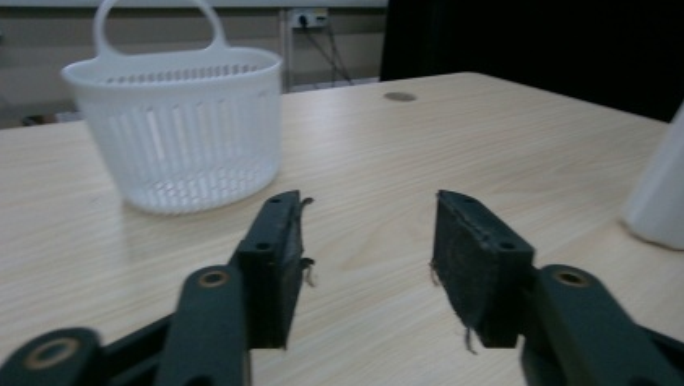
[request] Is it the surface at (342, 75) or the surface at (114, 20) that's farther from the camera? Tell me briefly.
[reply] The surface at (342, 75), I'd say.
[request] What's the as-the-crow-flies distance from the surface at (34, 263) to the surface at (660, 182), in mm? Answer in a sentence.
[reply] It's about 384 mm.
[request] Am I right that the surface at (660, 182) is closer to the camera than the surface at (34, 263), or not?
[reply] no
[request] Camera distance of the surface at (419, 138), in mm? Tell me briefly.
[reply] Looks like 392 mm.
